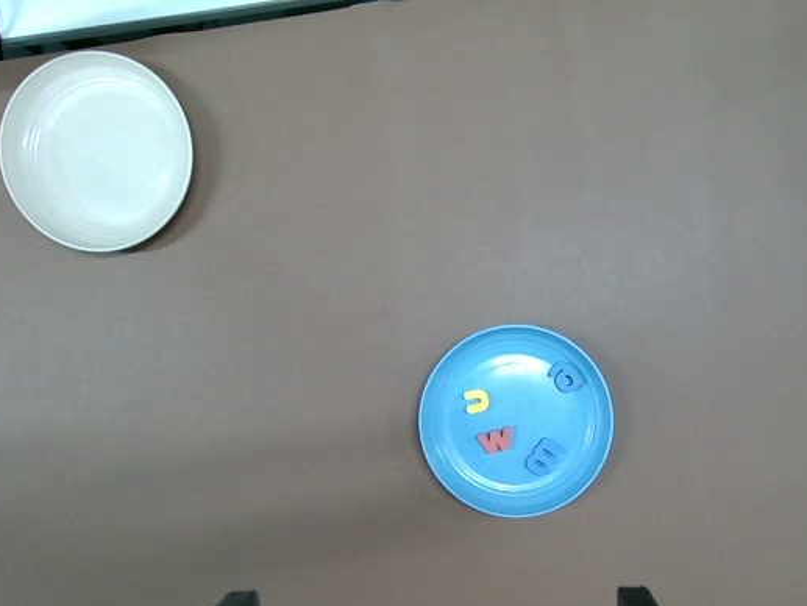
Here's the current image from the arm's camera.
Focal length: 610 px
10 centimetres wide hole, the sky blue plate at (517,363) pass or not no
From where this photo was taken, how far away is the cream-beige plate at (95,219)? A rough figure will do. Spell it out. sixty-three centimetres
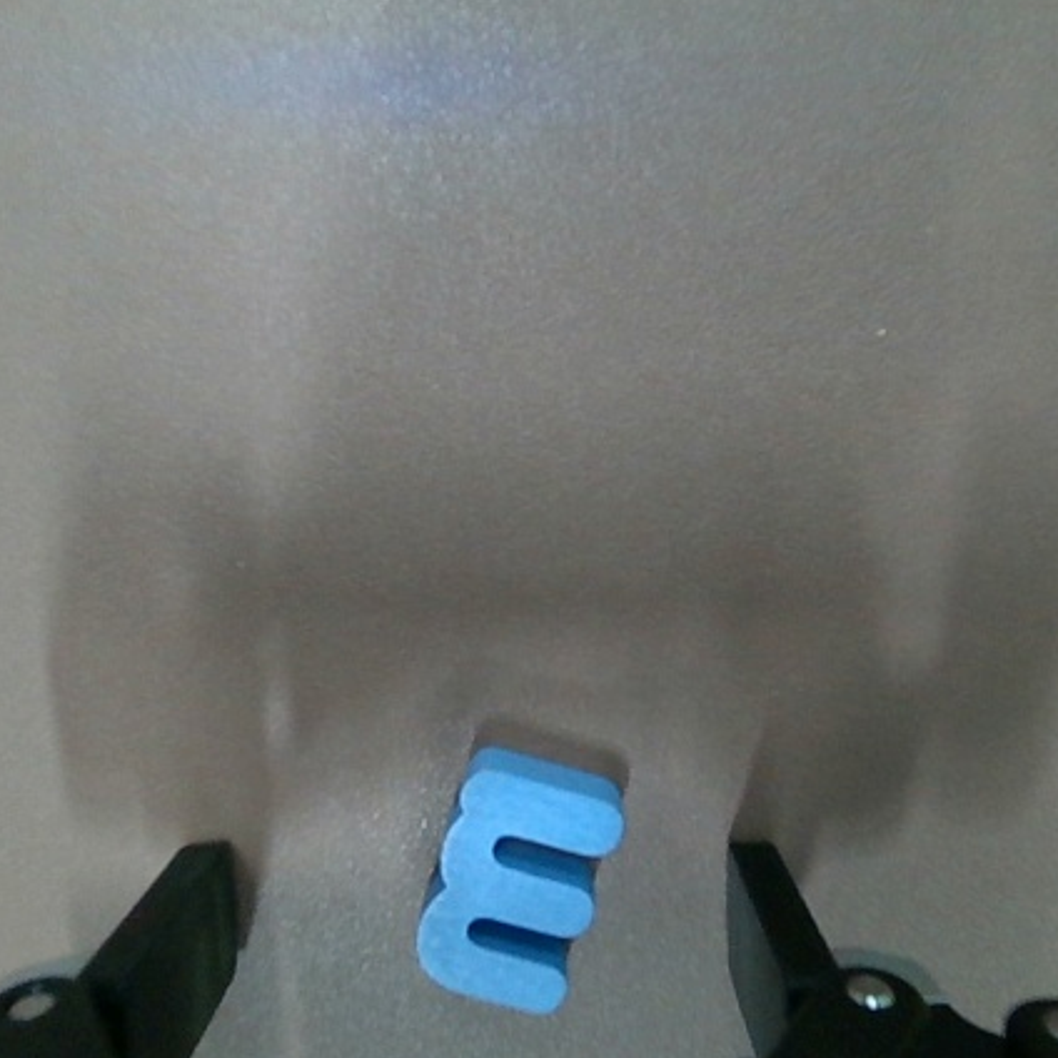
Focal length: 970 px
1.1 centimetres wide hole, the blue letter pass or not no
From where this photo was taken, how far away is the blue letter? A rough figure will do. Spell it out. fourteen centimetres
